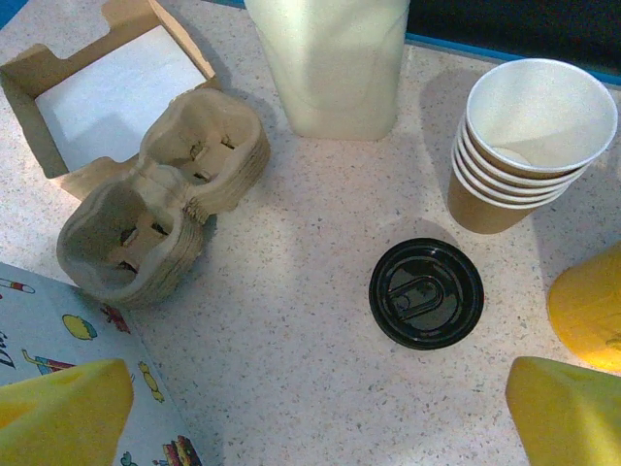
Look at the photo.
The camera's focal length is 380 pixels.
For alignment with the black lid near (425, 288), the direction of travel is right.
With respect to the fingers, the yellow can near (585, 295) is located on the right.
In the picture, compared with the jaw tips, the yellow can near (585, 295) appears higher.
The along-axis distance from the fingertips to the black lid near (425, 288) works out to 8 in.
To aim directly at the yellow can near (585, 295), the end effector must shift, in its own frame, down.
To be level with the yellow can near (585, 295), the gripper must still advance 6 in.
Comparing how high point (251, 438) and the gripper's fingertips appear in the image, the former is lower.
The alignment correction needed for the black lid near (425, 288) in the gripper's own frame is 4 in right and 4 in down.
